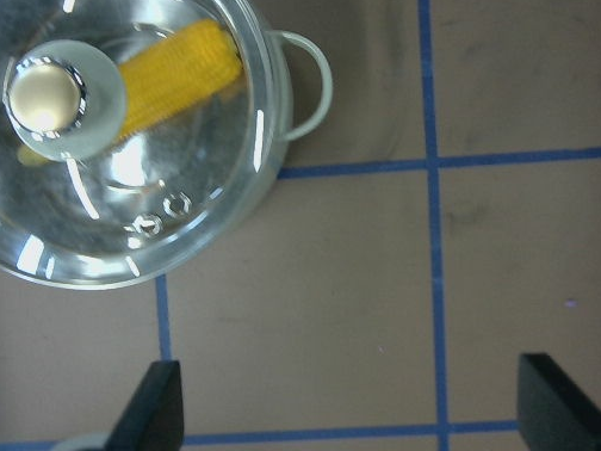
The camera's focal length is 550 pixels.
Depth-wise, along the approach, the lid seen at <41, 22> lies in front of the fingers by 9 inches.
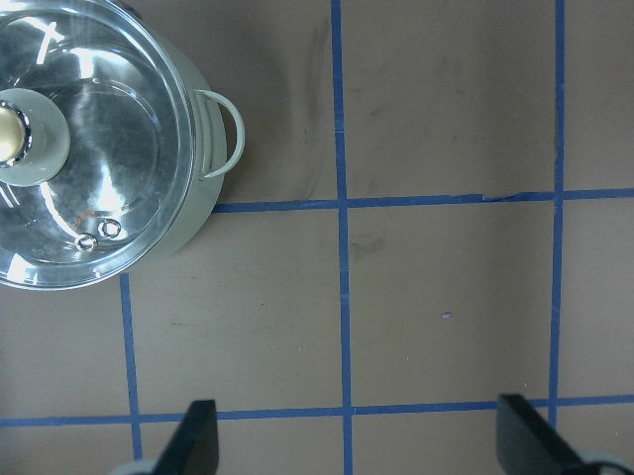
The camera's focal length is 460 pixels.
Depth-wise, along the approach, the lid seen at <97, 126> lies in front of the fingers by 10 inches.
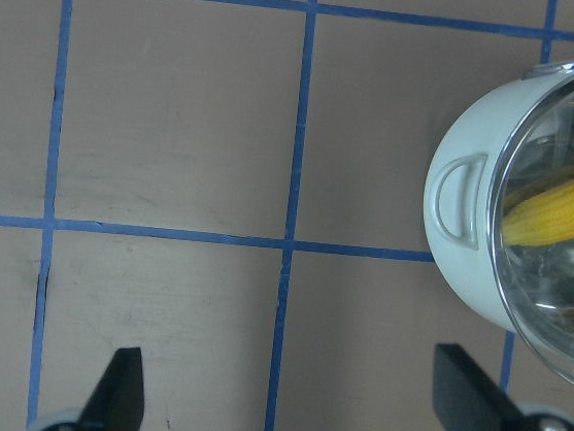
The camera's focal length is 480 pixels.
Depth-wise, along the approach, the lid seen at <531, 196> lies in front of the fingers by 10 inches.
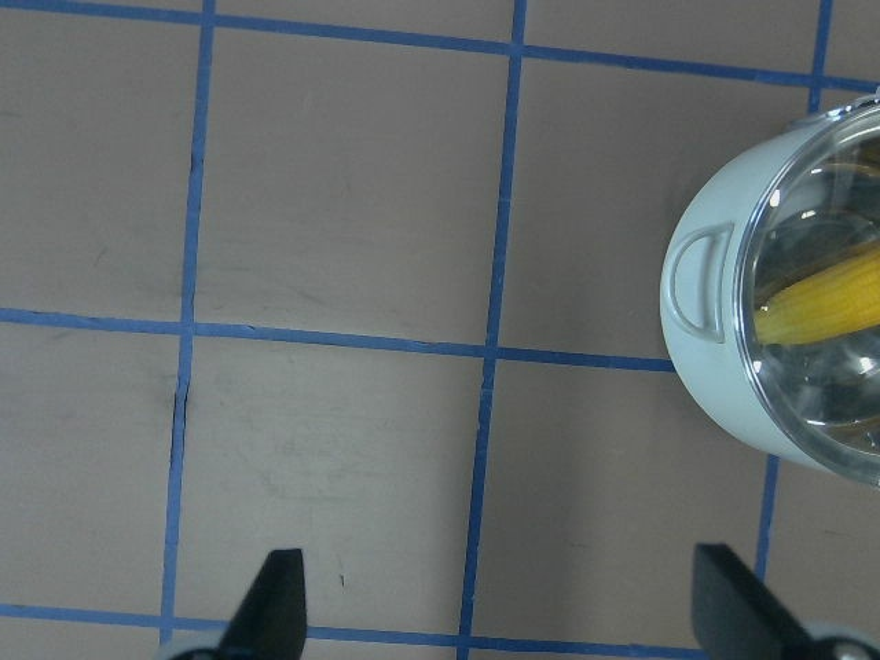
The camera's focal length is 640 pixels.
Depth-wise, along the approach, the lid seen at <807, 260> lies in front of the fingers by 13 inches.
